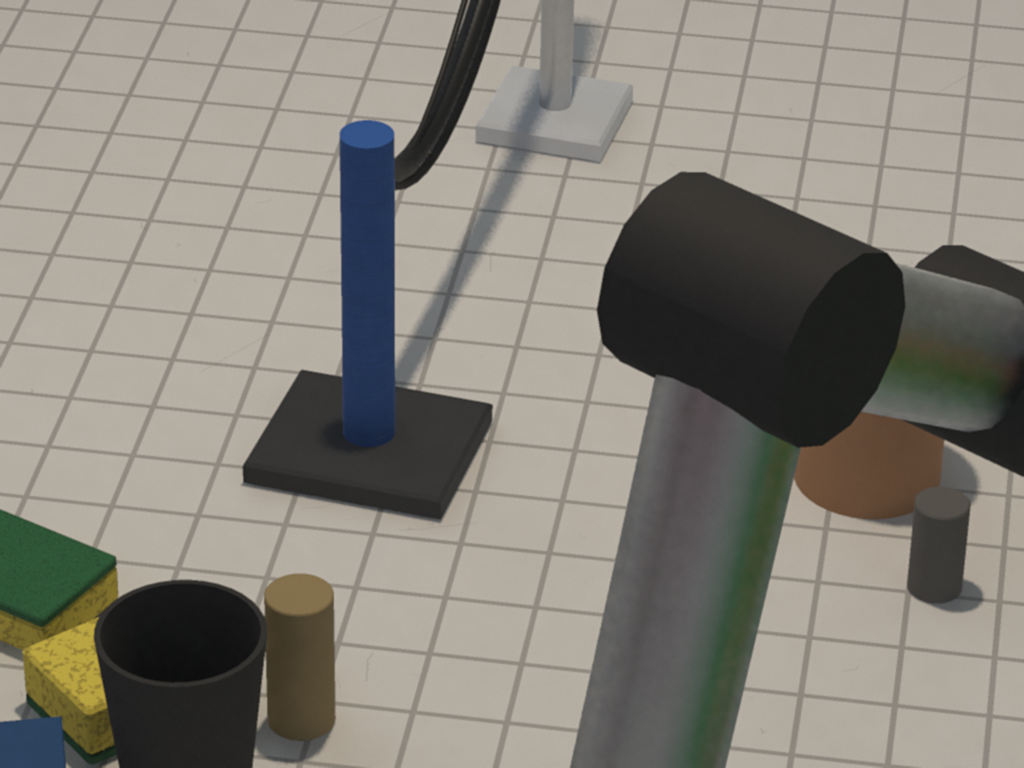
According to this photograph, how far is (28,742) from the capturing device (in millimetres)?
1830

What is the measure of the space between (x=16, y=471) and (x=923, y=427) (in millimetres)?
591

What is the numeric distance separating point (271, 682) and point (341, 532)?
0.173m

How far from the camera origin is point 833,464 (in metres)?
2.050

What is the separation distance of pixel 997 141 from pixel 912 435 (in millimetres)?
410

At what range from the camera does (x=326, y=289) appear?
7.354 ft

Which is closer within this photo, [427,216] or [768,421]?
[768,421]

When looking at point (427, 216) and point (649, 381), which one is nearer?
point (649, 381)

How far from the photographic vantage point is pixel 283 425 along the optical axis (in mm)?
2100

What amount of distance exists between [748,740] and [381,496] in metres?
0.267

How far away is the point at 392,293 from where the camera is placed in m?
2.039

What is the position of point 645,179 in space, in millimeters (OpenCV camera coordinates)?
(82, -126, 2349)

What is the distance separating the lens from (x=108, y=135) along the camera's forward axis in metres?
2.383

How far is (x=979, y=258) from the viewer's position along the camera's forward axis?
1.703 meters

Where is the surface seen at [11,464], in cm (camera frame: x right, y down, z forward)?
(-27.4, 4.4, 209.2)

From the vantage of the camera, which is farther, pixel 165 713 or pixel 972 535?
pixel 972 535

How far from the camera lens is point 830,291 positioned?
145.4cm
